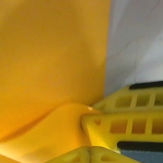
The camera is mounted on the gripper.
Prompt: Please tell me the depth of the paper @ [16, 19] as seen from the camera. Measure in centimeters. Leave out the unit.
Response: 10.5

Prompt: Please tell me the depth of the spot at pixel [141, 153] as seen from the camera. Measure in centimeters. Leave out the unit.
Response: 11.5

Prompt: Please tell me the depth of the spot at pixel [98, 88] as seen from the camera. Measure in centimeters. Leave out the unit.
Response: 16.0

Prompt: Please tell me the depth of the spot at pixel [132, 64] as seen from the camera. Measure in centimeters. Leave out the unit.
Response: 18.1

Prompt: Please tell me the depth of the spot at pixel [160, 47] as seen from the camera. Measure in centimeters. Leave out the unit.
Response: 20.5

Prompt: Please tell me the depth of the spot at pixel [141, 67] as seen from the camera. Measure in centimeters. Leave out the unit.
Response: 19.2

